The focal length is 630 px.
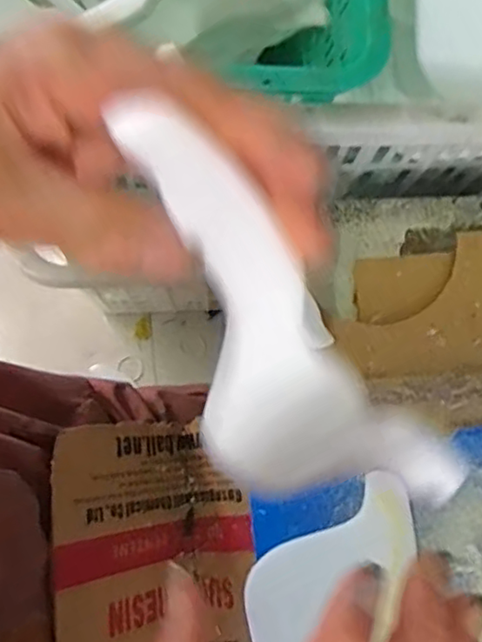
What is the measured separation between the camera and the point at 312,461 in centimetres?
26.2

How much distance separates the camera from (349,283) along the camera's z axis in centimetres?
55.6

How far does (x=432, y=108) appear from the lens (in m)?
0.483

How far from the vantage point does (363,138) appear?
47.9 cm

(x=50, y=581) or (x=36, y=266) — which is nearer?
(x=50, y=581)

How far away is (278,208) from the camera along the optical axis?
0.179 metres

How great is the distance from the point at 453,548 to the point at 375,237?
0.878 feet

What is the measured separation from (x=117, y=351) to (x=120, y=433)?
2.191 feet

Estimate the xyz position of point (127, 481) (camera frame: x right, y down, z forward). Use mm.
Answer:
(-92, 130, 514)

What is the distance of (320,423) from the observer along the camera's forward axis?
0.245 metres

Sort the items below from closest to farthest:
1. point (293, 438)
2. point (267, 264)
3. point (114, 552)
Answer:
point (267, 264), point (293, 438), point (114, 552)

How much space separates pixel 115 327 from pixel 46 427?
66.6 cm

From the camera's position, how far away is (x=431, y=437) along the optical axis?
29.5 centimetres

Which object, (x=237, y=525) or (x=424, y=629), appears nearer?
(x=424, y=629)

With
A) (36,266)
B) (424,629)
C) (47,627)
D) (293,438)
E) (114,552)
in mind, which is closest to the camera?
(424,629)

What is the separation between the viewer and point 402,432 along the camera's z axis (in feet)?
0.921

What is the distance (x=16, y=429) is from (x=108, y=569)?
12.6 centimetres

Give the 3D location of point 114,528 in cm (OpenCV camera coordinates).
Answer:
(-9.8, 16.1, 49.4)

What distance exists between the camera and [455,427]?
1.708 feet

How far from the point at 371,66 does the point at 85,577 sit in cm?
41.5

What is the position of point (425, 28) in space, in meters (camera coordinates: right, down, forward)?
(0.141, -0.224, 0.477)

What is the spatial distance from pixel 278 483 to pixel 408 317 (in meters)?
0.318

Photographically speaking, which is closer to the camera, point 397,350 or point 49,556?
point 49,556
